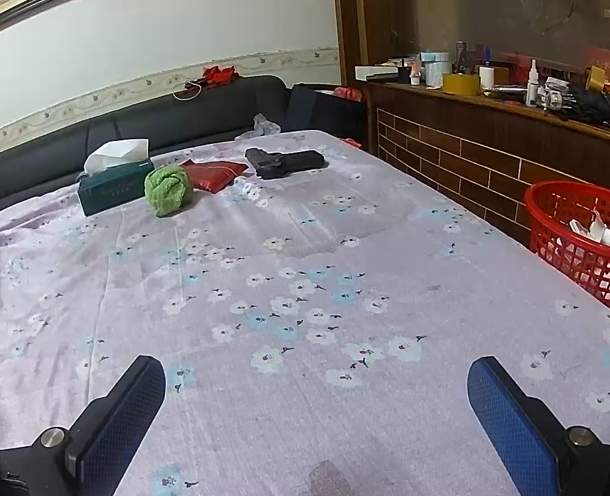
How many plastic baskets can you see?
One basket

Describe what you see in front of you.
A surface covered with a pale cloth holds a tissue box, a balled-up green cloth, a red packet and a black gun-shaped object, with a dark couch behind it and a cluttered counter and a red basket to the right.

For the cluttered wooden counter at <513, 100> and the green tissue box at <112, 185>, whose distance to the camera is larger?
the cluttered wooden counter

Give the depth of the red pouch at <213, 173> relative to the camera. Give it in cm. Round it.
about 57 cm

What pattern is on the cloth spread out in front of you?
It has a pattern of small white and light blue flowers.

Find the depth of the flowered tablecloth at <261, 310>. Give it in cm. Round it.
about 29 cm

